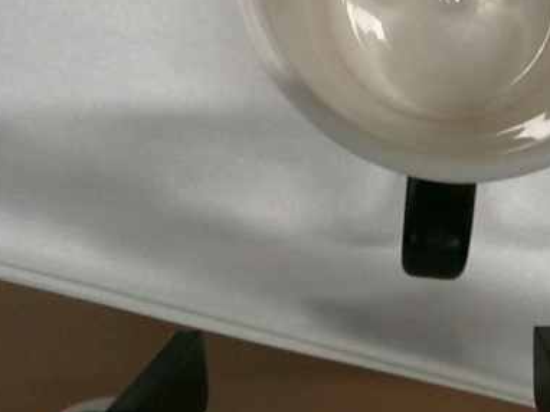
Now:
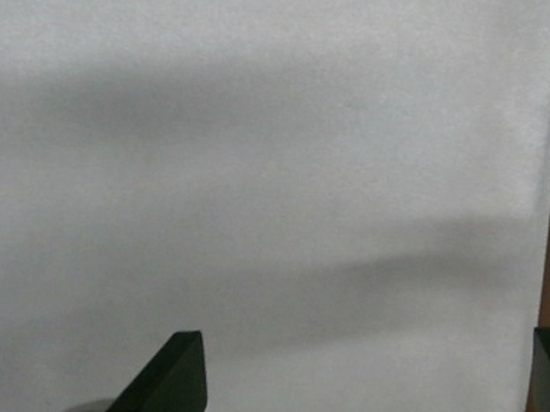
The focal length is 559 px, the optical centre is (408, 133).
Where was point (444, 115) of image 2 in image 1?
out of view
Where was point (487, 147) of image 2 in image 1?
out of view
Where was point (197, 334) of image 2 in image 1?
on the gripper
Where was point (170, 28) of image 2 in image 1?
out of view
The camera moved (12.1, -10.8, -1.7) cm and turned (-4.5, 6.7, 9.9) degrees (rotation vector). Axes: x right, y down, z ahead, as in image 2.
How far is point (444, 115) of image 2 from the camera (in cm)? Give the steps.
In image 1: out of view, so can't triangulate
Depth ≈ 20.8 cm
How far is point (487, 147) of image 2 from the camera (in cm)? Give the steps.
In image 1: out of view, so can't triangulate
Depth ≈ 21.2 cm
